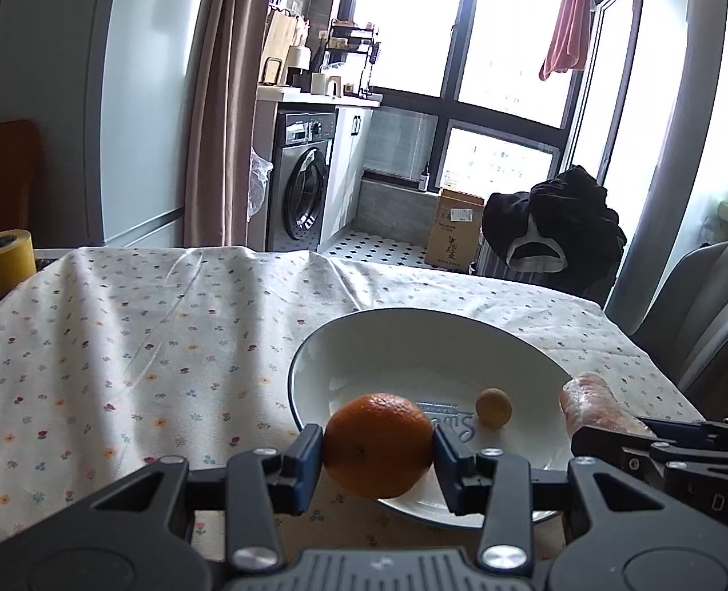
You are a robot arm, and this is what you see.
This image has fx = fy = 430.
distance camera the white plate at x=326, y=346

About 0.294 meters from the camera.

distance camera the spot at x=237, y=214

About 1.325 meters from the camera.

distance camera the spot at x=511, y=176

About 2.727 meters from the camera.

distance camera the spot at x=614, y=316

About 1.252 meters from the camera.

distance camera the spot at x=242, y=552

About 0.058 meters from the camera.

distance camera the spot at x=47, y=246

About 0.863 meters from the camera.

